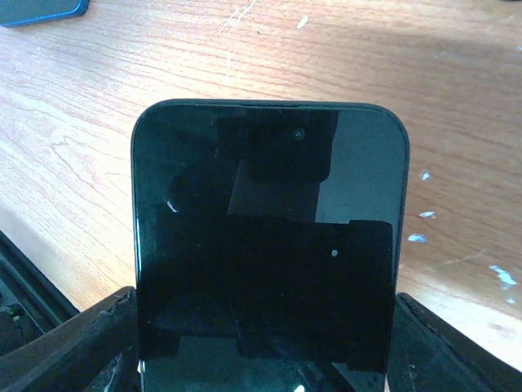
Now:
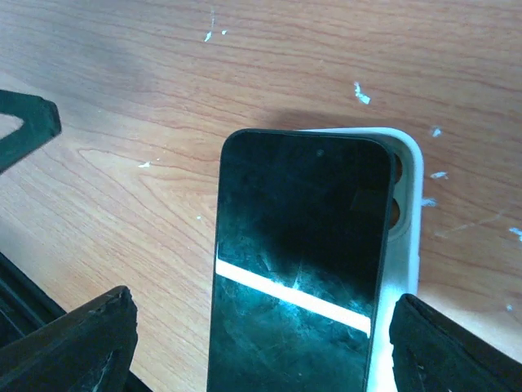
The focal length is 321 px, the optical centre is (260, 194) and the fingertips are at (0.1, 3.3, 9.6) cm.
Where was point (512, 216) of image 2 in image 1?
[492, 255]
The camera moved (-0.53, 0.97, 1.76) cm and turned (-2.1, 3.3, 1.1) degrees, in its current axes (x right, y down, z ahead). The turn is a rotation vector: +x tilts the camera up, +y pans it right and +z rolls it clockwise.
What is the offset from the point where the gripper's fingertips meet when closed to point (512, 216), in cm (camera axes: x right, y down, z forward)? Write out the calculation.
In image 1: (492, 255)
Lens distortion: small
Corrected for the turn = (492, 255) rotated by (2.1, -3.3, -1.1) degrees = (465, 237)
Disparity in x = 465 - 512 = -47 px
Pixels from centre = 465 - 260 = 205 px
Depth = (focal length * move right - pixels from centre * move ahead) / disparity = (321 * (-0.53) - 205 * 1.76) / (-47) = (-170.13 - 360.8) / (-47) = -530.93 / (-47) = 11.3 cm
Right of the camera = (x - centre x) * depth / focal length = (512 - 260) * 11.3 / 321 = 8.9 cm
Down from the camera = (y - centre y) * depth / focal length = (216 - 194) * 11.3 / 321 = 0.8 cm
From the fingertips = (right, down, depth) - fingertips = (8.9, 0.8, 11.3) - (0.1, 3.3, 9.6) = (8.8, -2.5, 1.7) cm
Between the fingers? no
